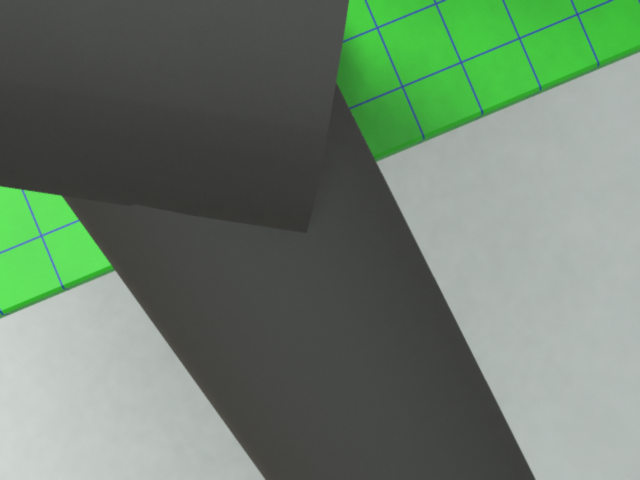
The distance from the camera to point (402, 340) comes out to 379 millimetres.
The depth at point (417, 417) is 391 millimetres.
Point (582, 248) lies at roughly 1667 millimetres from the camera.
Along the camera's viewing axis, point (66, 121) is 296 millimetres out.
A straight line from point (417, 417) to point (402, 340) would be 27 millimetres long.
Ranking point (190, 222) and point (150, 30) by depth, the farther comes out as point (190, 222).
